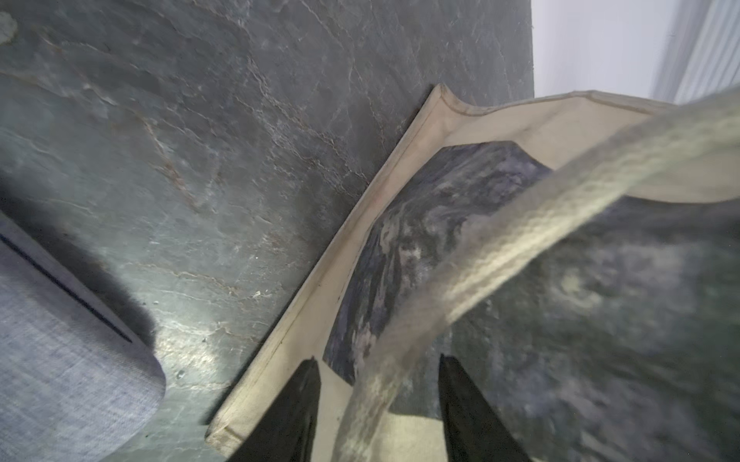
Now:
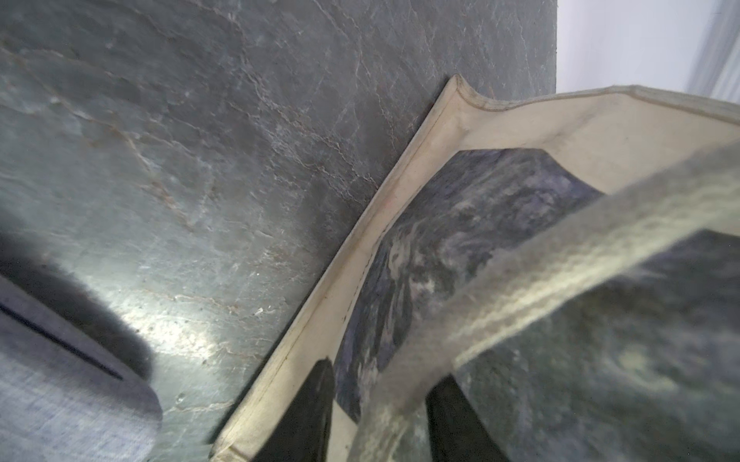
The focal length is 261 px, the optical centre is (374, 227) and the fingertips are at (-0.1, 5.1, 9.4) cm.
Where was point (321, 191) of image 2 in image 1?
[316, 183]
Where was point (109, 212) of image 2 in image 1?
[126, 189]
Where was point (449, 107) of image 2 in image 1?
[434, 112]
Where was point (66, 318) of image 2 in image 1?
[84, 284]
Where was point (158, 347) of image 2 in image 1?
[163, 322]
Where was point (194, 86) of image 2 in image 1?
[206, 81]
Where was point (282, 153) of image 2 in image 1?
[281, 145]
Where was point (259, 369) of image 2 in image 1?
[255, 352]
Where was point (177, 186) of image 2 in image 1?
[187, 169]
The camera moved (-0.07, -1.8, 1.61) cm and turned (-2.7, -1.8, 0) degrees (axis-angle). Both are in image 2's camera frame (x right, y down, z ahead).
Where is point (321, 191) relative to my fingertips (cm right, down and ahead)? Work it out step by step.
Same point in image 1: (316, 183)
Lens distortion: small
Without the rotation = (316, 183) rotated by (2.7, 1.8, 0) degrees = (324, 171)
Shift in y = 171 − 191 = -20 px
Pixels from centre = 171 − 227 = -56 px
Depth = (focal length × move down − pixels from centre × move ahead) / shift = (261 × (-1.8) − (-56) × 1.61) / (-20) = (-469.8 − (-90.16)) / (-20) = -379.64 / (-20) = 19.0 cm
Right of the camera ≈ -3.9 cm
Down from the camera ≈ -2.4 cm
Offset = (right, down, depth) − fingertips = (-3.9, -2.4, 19.0) − (-0.1, 5.1, 9.4) = (-3.8, -7.5, 9.6) cm
Between the fingers? no
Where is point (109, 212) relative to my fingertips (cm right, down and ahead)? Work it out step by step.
Same point in image 1: (126, 189)
Lens distortion: small
Without the rotation = (126, 189) rotated by (2.7, 1.8, 0) degrees = (139, 178)
Shift in y = 178 − 212 = -34 px
Pixels from centre = 178 − 227 = -49 px
Depth = (focal length × move down − pixels from centre × move ahead) / shift = (261 × (-1.8) − (-49) × 1.61) / (-34) = (-469.8 − (-78.89)) / (-34) = -390.91 / (-34) = 11.5 cm
Right of the camera = (x − centre x) × depth / focal length = (109 − 374) × 11.5 / 261 = -11.7 cm
Down from the camera = (y − centre y) × depth / focal length = (212 − 227) × 11.5 / 261 = -0.7 cm
Offset = (right, down, depth) − fingertips = (-11.7, -0.7, 11.5) − (-0.1, 5.1, 9.4) = (-11.6, -5.8, 2.1) cm
Between the fingers? no
